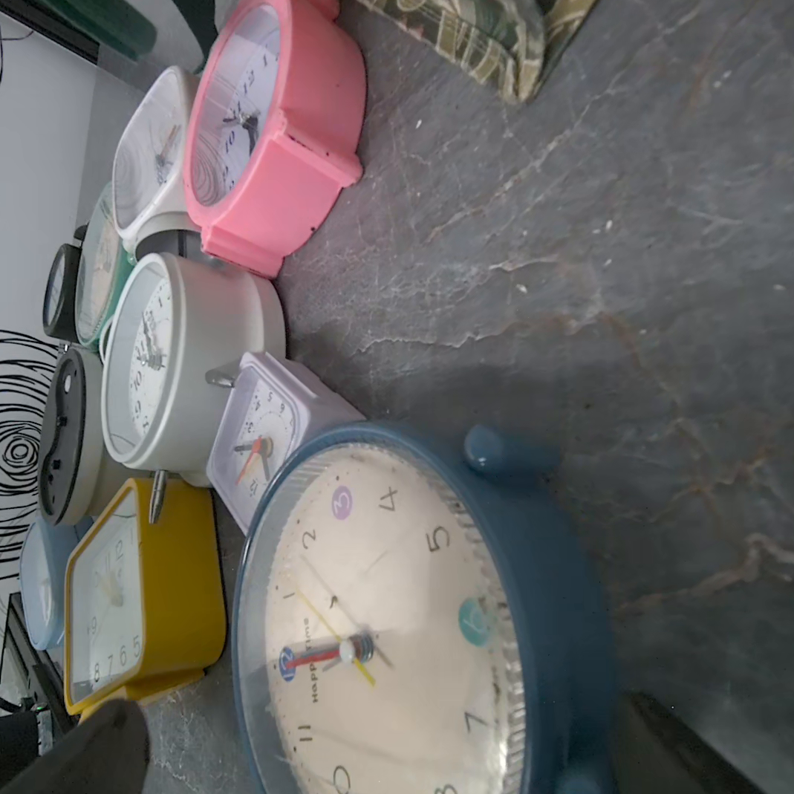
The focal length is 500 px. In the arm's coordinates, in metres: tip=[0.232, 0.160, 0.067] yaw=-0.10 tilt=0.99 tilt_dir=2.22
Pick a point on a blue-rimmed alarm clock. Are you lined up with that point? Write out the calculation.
Blue-rimmed alarm clock: pixel (404, 657)
Where the gripper would land if lowered vertically: (476, 690)
Error right in the image ≈ -0.023 m
Error up in the image ≈ 0.004 m
Image right, in the arm's axes = (cos(yaw), sin(yaw)) = (cos(-0.10), sin(-0.10)) = (0.995, -0.100)
Image up, in the arm's axes = (-sin(yaw), cos(yaw)) = (0.100, 0.995)
Move = error right × image right + error up × image up = -0.023 × (0.995, -0.100) + 0.004 × (0.100, 0.995) = (-0.022, 0.006) m
Goal = tip + move = (0.232, 0.160) + (-0.022, 0.006) = (0.210, 0.166) m
Length of the move = √((-0.022)² + 0.006²) = 0.023 m
Lined up (within 0.02 m)? 0.023 ≥ 0.02, so no
